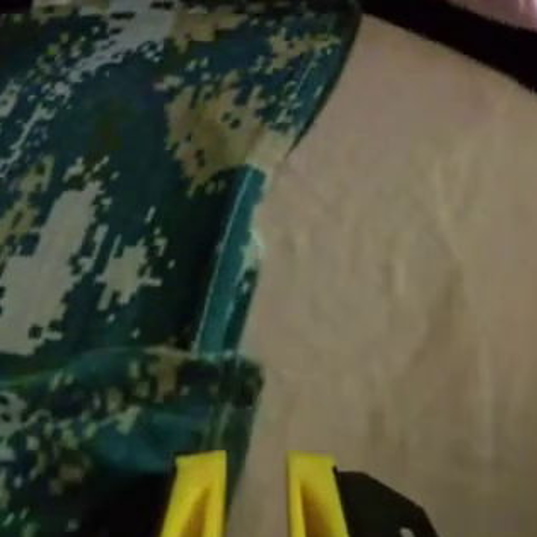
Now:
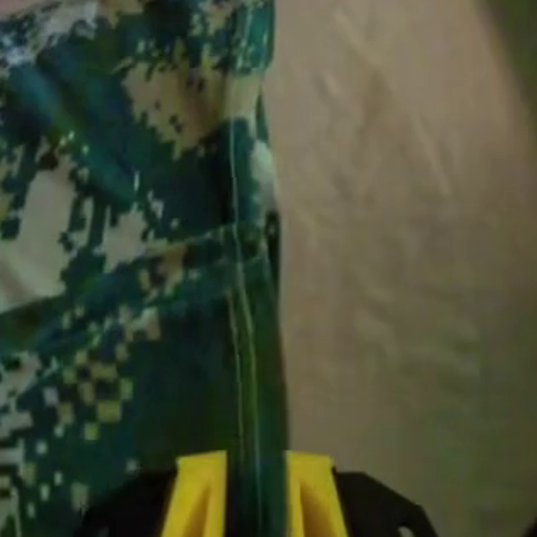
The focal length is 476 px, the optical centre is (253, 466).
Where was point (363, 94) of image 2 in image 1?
[397, 152]
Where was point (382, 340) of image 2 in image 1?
[364, 419]
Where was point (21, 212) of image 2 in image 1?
[42, 228]
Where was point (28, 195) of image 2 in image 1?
[51, 212]
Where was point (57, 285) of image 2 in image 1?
[58, 307]
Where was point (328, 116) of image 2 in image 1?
[355, 172]
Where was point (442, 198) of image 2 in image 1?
[459, 274]
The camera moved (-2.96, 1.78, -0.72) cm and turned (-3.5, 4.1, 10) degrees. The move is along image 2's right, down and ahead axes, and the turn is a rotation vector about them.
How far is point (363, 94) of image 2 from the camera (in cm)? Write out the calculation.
Match in image 1: (397, 152)
Lens distortion: too large to triangulate
Estimated depth ~ 20.4 cm
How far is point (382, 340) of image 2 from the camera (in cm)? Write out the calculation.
Match in image 1: (364, 419)
Lens distortion: small
With the camera's turn undone = (364, 419) rotated by (3.5, -4.1, -10) degrees = (317, 375)
Parallax in x = 317 - 382 = -65 px
Pixels from centre = 317 - 253 = 64 px
Depth = (focal length * move right - pixels from centre * move ahead) / parallax = (476 * (-2.96) - 64 * (-0.72)) / (-65) = (-1408.96 - (-46.08)) / (-65) = -1362.88 / (-65) = 21.0 cm
